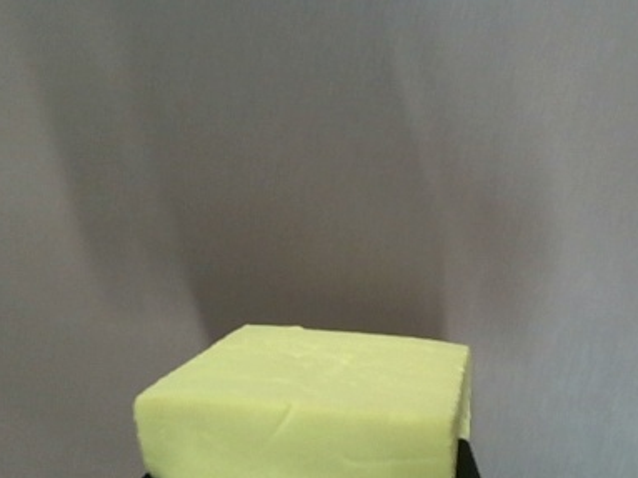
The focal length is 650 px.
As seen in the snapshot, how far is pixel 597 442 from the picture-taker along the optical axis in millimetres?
187

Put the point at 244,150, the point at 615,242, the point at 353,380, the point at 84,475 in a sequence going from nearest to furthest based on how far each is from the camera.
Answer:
the point at 353,380, the point at 615,242, the point at 244,150, the point at 84,475

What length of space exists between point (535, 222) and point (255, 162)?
0.09 metres

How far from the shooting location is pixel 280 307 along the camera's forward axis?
8.01 inches

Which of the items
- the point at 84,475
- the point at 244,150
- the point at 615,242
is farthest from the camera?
the point at 84,475

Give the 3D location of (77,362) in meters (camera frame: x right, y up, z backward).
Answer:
(-0.081, -0.042, -0.223)

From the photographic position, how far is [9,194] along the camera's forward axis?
8.64 inches

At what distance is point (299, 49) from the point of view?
0.19 meters

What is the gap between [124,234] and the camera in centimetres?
21.2

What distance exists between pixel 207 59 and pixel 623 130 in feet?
0.40

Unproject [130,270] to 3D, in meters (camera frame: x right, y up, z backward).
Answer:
(-0.061, -0.010, -0.214)

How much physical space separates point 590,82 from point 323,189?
0.08 m

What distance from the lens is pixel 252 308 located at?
8.10 inches

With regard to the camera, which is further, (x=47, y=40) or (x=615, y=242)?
(x=47, y=40)

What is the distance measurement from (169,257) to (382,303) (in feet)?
0.23

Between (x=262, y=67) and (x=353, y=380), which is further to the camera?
(x=262, y=67)

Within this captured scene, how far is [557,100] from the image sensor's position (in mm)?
176

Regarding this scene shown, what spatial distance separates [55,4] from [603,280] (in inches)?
7.32

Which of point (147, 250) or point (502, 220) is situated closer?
point (502, 220)

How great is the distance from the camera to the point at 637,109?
0.563 ft

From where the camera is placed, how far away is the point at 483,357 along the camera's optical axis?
191 millimetres

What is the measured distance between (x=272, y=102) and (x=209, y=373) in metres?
0.09

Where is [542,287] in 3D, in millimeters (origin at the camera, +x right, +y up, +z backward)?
(65, -14, -184)
